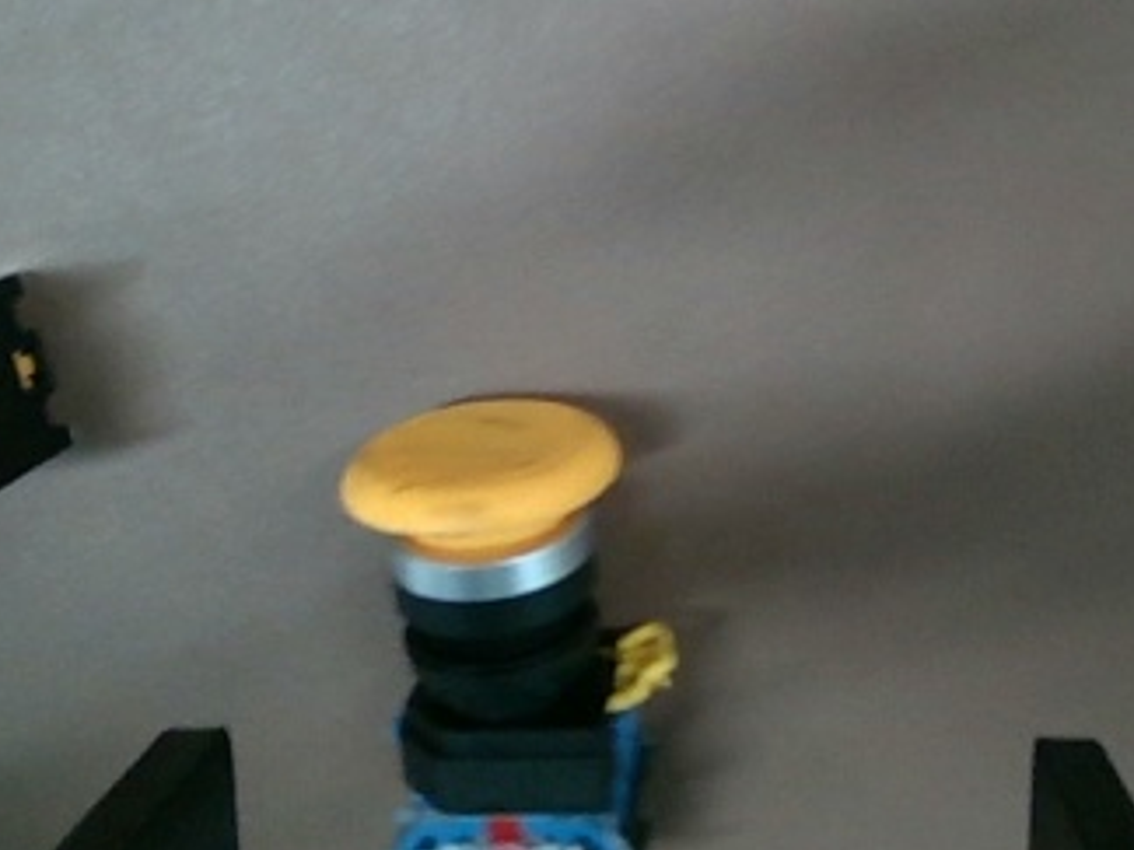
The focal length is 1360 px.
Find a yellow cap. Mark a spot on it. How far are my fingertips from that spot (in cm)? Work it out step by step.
Where the fingertips would meet: at (647, 774), depth ≈ 16.4 cm
Yellow cap: at (491, 477), depth ≈ 18.6 cm
Forward = object depth − fingertip depth = 18.6 − 16.4 = 2.2 cm
Right of the fingertips ≈ -2.3 cm
Down from the fingertips ≈ -3.3 cm
Total distance = √(forward² + right² + down²) = √(2.2² + (-2.3)² + (-3.3)²) = 4.6 cm
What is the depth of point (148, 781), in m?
0.14
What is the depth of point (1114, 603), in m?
0.21
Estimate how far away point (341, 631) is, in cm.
22.2
